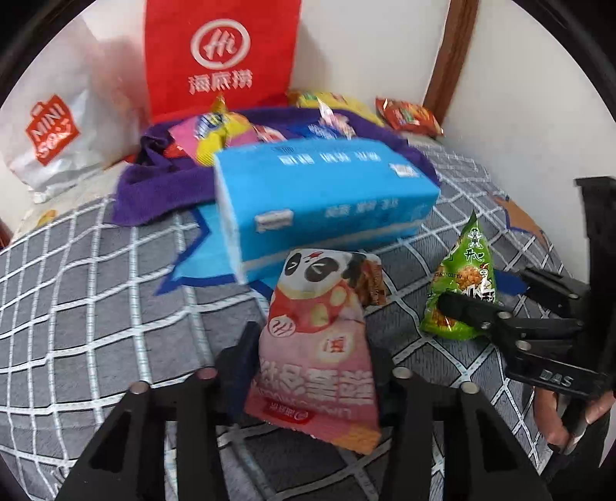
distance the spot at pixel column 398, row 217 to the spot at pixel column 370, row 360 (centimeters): 11.7
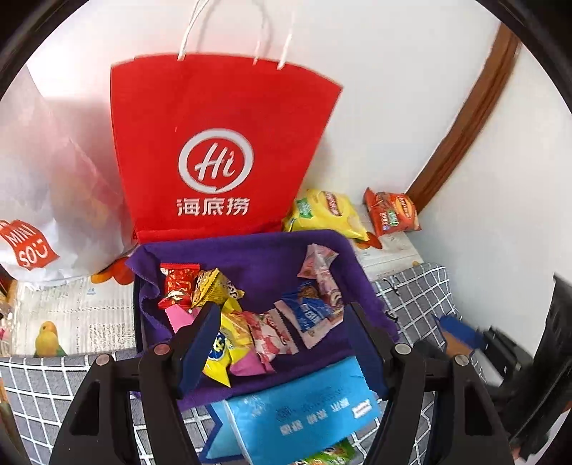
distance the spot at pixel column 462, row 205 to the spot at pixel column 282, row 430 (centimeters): 64.6
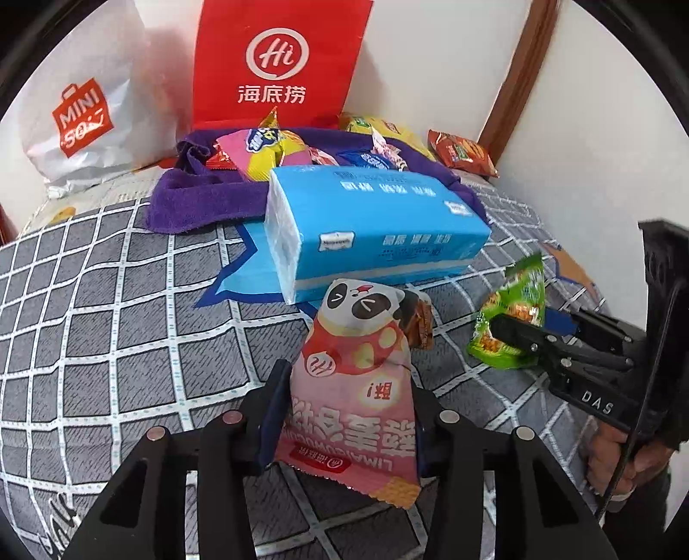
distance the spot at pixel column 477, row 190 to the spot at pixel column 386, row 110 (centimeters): 25.6
